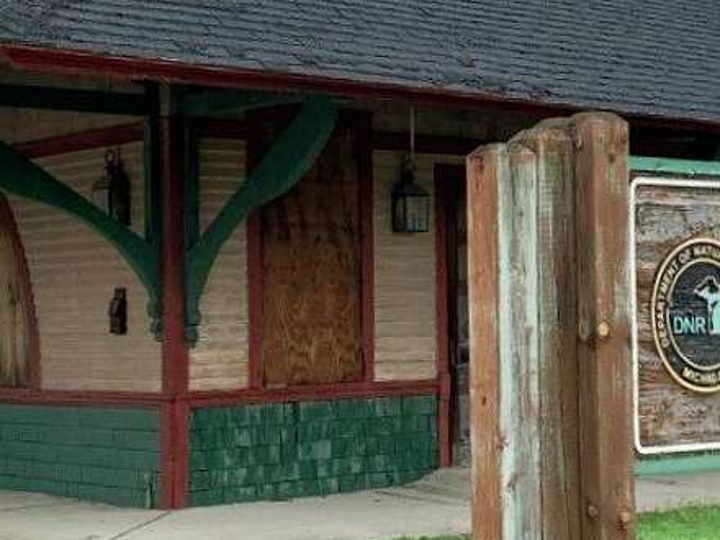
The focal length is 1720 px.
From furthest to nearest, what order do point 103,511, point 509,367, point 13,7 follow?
point 103,511 → point 13,7 → point 509,367

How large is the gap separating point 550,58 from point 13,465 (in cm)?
527

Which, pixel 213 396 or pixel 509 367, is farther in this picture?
pixel 213 396

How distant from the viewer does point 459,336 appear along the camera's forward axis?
13785mm

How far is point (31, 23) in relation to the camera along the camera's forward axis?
31.6 ft

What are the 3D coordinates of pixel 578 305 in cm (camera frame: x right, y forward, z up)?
(66, 519, -11)

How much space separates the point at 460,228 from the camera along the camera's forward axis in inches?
543

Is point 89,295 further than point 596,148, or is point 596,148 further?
point 89,295

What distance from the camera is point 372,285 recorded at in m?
13.1

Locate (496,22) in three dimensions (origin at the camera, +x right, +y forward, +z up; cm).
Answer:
(103, 1279, 186)

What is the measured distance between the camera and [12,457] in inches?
539

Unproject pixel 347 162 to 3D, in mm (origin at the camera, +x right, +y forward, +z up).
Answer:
(-92, 12966, 811)

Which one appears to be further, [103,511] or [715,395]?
[103,511]

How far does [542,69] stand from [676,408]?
22.8 feet

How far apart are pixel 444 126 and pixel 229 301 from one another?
8.10 feet

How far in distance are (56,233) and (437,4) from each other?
3.43 metres

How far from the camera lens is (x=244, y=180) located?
12.0 metres

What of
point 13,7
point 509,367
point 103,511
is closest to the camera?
point 509,367

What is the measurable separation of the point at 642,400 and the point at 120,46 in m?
5.22

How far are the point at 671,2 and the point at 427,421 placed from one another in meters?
4.64

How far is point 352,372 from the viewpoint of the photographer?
12978 millimetres

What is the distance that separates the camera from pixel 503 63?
1198 centimetres

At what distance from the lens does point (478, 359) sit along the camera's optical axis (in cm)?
512
